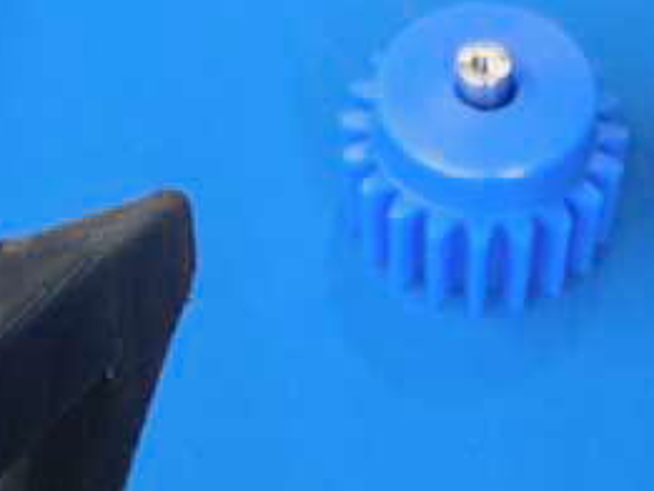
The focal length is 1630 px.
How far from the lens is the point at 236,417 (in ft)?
1.17

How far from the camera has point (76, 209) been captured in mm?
388

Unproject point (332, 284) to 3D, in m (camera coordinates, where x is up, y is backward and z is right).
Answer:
(-0.009, -0.374, 0.001)

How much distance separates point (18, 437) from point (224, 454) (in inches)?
9.40

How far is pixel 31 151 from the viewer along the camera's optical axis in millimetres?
398

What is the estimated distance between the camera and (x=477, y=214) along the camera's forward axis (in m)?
0.35

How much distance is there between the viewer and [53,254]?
129 mm

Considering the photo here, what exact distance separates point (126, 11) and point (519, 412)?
0.492ft

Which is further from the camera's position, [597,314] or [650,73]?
[650,73]

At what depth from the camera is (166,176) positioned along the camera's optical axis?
1.288 feet

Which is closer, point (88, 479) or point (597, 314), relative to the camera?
point (88, 479)

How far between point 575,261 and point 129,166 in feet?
0.36

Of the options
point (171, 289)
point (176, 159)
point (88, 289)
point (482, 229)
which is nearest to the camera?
point (88, 289)

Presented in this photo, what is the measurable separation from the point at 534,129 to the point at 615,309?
5.1 cm

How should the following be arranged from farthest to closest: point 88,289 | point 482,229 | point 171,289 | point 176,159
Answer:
1. point 176,159
2. point 482,229
3. point 171,289
4. point 88,289

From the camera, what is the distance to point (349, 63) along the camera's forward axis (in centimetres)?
41.0

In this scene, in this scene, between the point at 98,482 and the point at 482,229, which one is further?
the point at 482,229

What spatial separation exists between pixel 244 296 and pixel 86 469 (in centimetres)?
24.1

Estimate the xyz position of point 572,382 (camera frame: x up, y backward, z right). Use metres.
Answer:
(-0.030, -0.358, 0.054)

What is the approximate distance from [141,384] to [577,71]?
22.6 cm

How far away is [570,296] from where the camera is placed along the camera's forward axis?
371 millimetres

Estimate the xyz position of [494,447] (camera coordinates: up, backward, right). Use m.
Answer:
(-0.043, -0.351, 0.036)

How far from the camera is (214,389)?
14.21 inches
